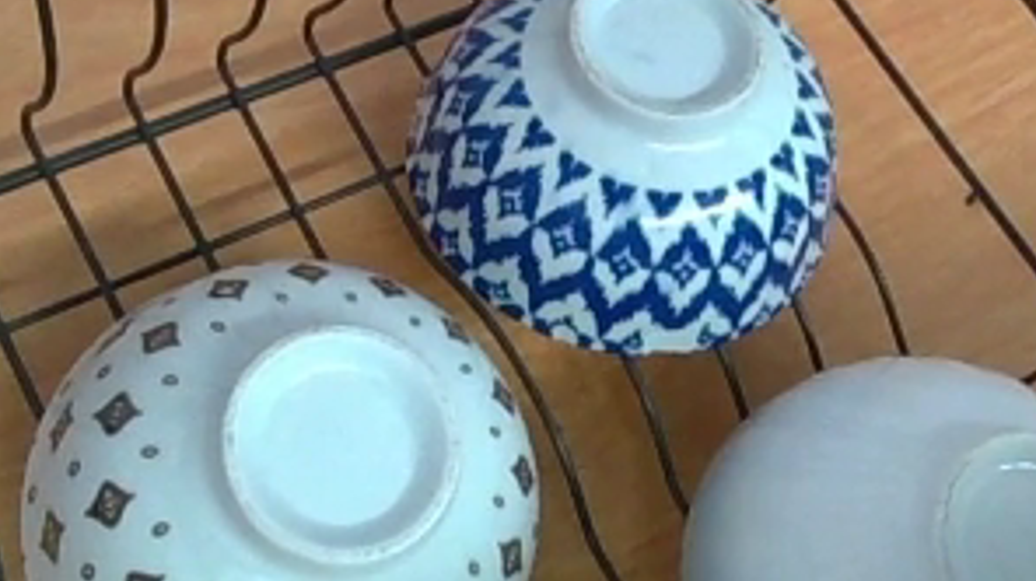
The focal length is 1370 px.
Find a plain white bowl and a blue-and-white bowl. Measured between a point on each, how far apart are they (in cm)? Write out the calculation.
Plain white bowl: at (890, 526), depth ≈ 29.8 cm
Blue-and-white bowl: at (617, 173), depth ≈ 32.0 cm
Difference across the image ≈ 9.6 cm
Depth difference = 32.0 − 29.8 = 2.2 cm
Total distance = √(difference across the image² + depth difference²) = √(9.6² + 2.2²) = 9.8 cm
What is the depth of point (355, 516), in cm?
27.0
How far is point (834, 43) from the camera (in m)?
0.462
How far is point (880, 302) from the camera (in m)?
0.416
